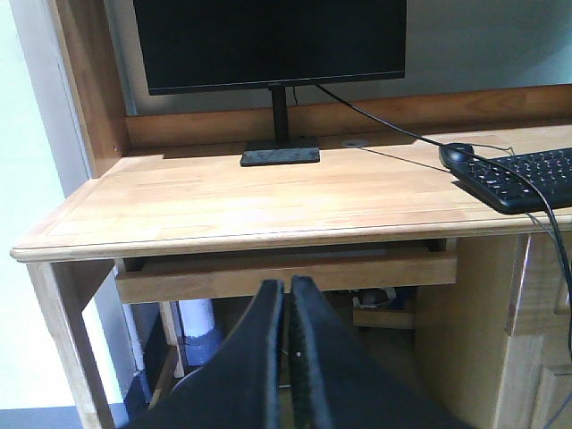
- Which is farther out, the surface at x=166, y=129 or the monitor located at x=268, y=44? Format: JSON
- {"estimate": "surface at x=166, y=129"}
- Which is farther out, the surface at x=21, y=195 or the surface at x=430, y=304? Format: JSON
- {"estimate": "surface at x=430, y=304"}
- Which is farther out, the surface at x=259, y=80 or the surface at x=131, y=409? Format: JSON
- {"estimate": "surface at x=131, y=409"}
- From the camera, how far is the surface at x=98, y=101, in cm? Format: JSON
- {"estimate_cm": 94.1}
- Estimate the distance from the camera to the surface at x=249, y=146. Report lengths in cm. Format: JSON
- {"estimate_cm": 105.1}
